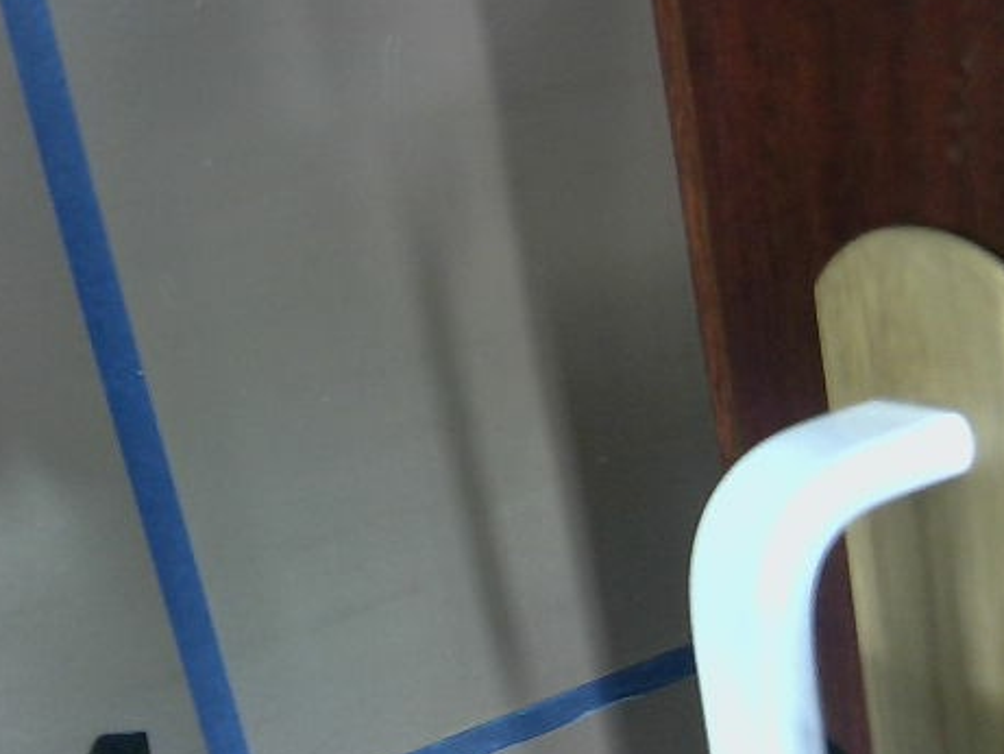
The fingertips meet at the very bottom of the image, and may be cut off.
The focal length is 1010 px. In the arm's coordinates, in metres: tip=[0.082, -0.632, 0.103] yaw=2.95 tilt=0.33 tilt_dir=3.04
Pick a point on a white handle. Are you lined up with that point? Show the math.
White handle: pixel (787, 502)
Where the gripper would land: (292, 578)
Error right in the picture ≈ 0.030 m
Error up in the picture ≈ 0.045 m
Picture right, in the arm's axes = (cos(yaw), sin(yaw)) = (cos(2.95), sin(2.95)) = (-0.982, 0.190)
Picture up, in the arm's axes = (-sin(yaw), cos(yaw)) = (-0.190, -0.982)
Move = error right · picture right + error up · picture up = 0.030 · (-0.982, 0.190) + 0.045 · (-0.190, -0.982) = (-0.038, -0.038) m
Goal = tip + move = (0.082, -0.632) + (-0.038, -0.038) = (0.044, -0.670) m
Length of the move = √((-0.038)² + (-0.038)²) = 0.054 m
Lined up (within 0.02 m)? 0.054 ≥ 0.02, so no
